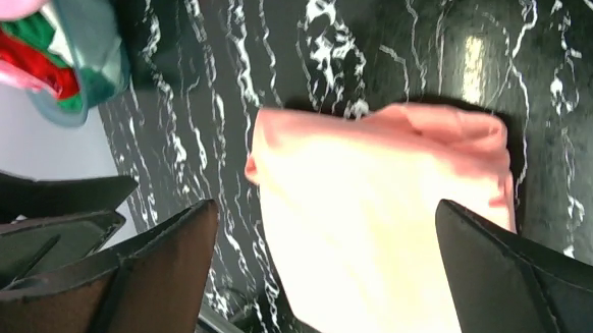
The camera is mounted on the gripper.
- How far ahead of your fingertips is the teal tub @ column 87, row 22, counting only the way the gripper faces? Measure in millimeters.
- Roughly 321 millimeters.
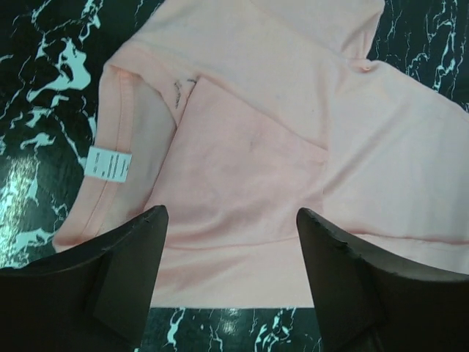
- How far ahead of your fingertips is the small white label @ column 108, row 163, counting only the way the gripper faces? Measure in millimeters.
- Roughly 86 millimeters.
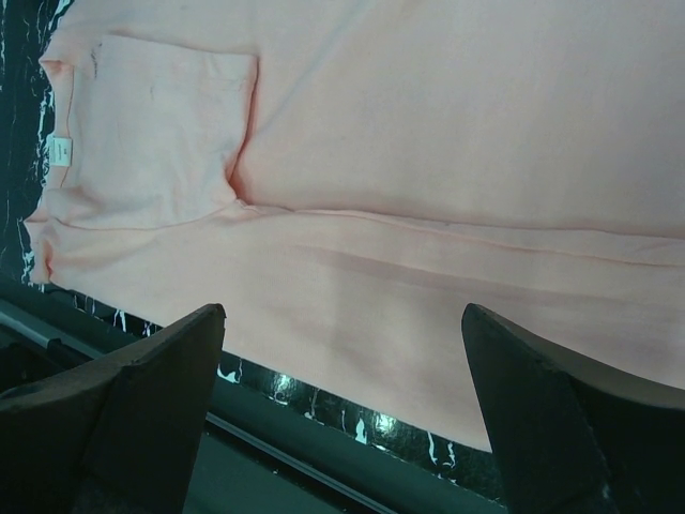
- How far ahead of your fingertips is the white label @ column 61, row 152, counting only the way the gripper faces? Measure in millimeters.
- Roughly 241 millimeters.
